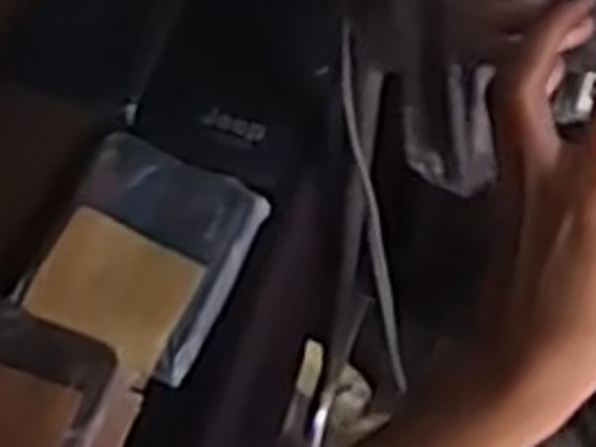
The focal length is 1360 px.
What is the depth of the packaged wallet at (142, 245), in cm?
77.5
